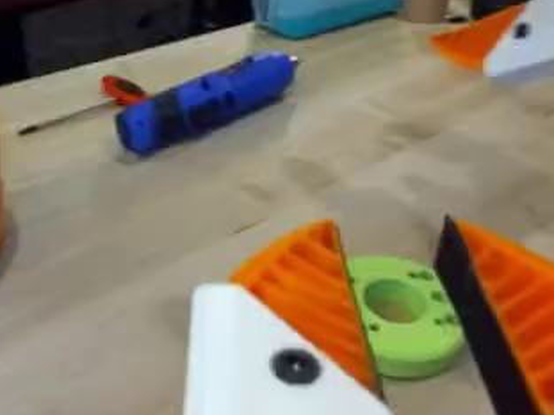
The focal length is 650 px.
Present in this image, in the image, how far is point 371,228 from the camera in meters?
0.494

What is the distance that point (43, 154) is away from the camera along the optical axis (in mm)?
514

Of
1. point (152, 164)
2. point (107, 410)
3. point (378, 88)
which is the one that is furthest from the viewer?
point (378, 88)

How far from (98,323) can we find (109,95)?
0.279 metres

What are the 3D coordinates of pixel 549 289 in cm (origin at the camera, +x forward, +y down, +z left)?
(14.3, 1.8, -5.8)

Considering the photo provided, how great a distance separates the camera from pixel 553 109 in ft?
2.332

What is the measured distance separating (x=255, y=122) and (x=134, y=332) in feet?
0.924

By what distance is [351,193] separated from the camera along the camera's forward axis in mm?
529

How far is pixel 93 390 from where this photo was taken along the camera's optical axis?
0.341 meters

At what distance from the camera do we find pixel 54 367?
13.72 inches

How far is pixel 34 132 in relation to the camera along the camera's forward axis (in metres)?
0.537

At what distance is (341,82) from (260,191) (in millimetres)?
236

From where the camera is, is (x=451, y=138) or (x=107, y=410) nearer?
(x=107, y=410)

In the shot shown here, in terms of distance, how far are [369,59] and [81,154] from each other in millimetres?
380

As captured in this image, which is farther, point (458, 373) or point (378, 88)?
point (378, 88)

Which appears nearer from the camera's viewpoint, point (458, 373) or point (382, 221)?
point (458, 373)

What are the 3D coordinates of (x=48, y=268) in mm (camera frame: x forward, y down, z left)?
(409, 39, 147)

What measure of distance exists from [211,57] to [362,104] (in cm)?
17.5

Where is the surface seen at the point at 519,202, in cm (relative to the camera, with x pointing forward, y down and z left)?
(55.2, -0.5, -20.0)

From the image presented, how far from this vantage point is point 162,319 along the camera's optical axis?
0.388 metres

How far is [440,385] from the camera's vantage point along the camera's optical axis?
0.372 m

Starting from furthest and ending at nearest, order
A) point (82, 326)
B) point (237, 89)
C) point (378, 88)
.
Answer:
point (378, 88), point (237, 89), point (82, 326)

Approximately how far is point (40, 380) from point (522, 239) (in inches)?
14.17
